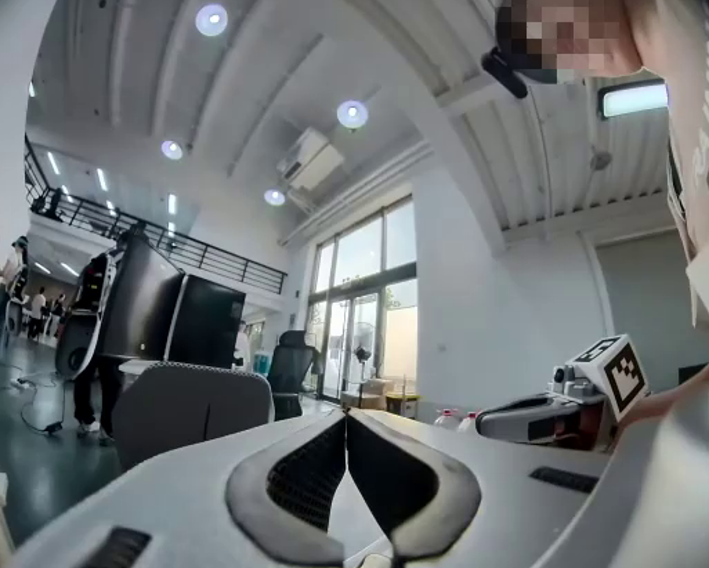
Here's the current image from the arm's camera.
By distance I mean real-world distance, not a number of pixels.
the point at (502, 292) to the point at (340, 339) straight line: 10.0 feet
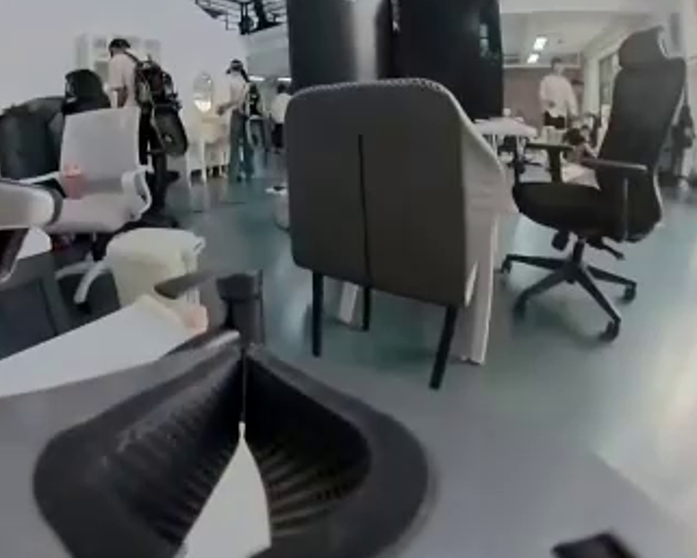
the point at (92, 370) to the point at (365, 298) straight line: 3.1 feet
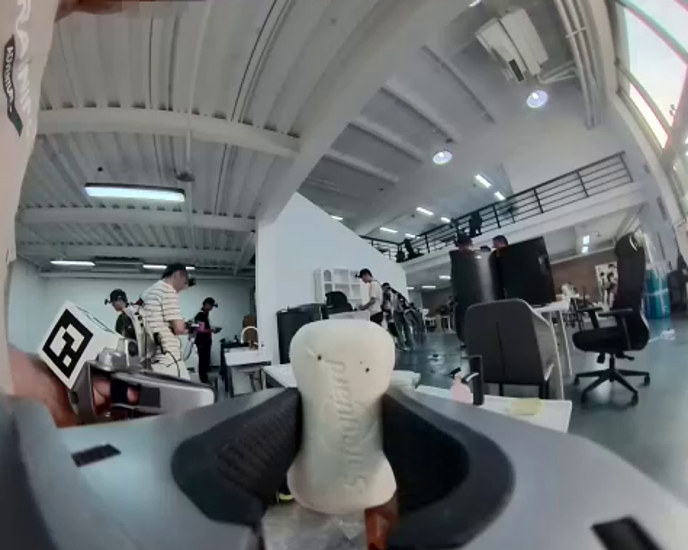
the point at (314, 257) to the point at (296, 180) straight line: 7.2 feet
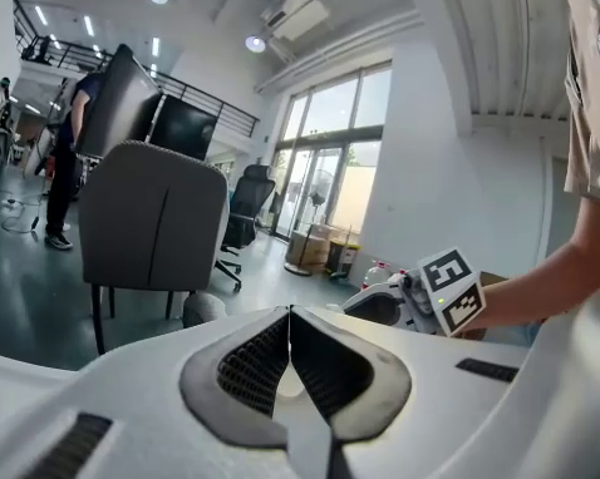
the point at (443, 246) to the point at (267, 133) straight line: 16.0 feet
